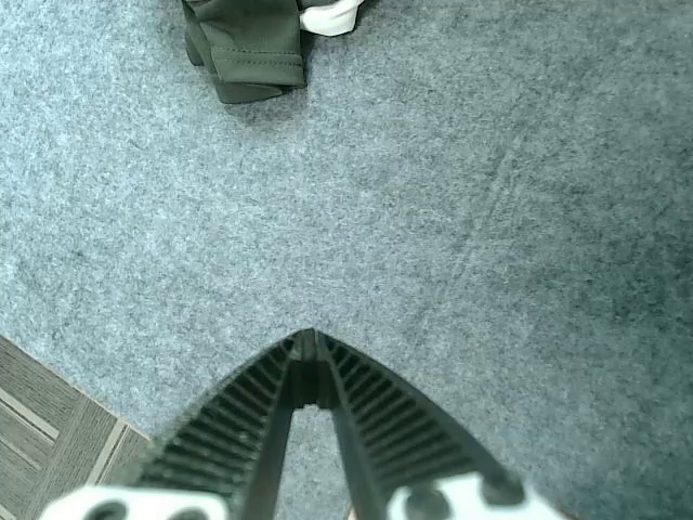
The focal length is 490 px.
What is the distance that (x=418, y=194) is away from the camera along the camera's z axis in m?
0.275

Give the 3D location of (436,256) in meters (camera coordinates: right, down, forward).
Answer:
(0.051, -0.003, 0.270)

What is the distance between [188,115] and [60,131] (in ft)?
0.324

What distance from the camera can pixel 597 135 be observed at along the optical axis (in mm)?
254

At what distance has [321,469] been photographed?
280mm

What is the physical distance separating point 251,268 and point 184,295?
0.048 m

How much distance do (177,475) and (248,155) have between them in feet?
0.803

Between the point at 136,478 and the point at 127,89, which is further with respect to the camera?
the point at 127,89

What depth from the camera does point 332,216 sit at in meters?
0.286

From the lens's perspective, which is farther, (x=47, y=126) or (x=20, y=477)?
(x=20, y=477)

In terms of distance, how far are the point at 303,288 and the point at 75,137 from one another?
193mm

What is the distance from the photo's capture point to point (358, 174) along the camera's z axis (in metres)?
0.284

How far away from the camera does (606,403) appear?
0.805ft

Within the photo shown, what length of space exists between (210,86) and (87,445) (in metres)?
1.059

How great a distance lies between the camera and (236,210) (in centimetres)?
30.1

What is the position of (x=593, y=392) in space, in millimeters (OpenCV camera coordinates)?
(126, 66, 247)

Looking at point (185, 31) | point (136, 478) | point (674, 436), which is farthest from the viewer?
point (185, 31)

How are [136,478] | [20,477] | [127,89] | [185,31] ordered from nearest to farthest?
[136,478]
[185,31]
[127,89]
[20,477]

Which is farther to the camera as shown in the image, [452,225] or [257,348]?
[257,348]

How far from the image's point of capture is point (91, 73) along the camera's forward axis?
0.332 metres

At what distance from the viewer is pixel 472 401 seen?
0.259 m

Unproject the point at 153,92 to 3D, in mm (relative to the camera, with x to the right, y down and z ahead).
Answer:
(-124, -110, 319)
